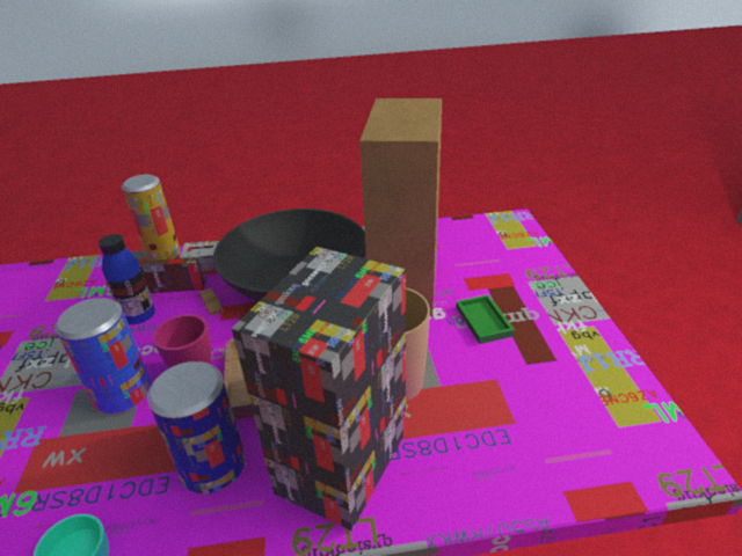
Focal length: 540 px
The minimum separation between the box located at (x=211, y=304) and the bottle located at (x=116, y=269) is 6.3 centimetres.
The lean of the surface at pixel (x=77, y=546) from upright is 90°.
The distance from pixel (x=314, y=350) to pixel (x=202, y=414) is 15.5 centimetres.
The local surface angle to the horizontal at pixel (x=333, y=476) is 90°.
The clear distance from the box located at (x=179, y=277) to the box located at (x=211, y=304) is 1.3 centimetres.
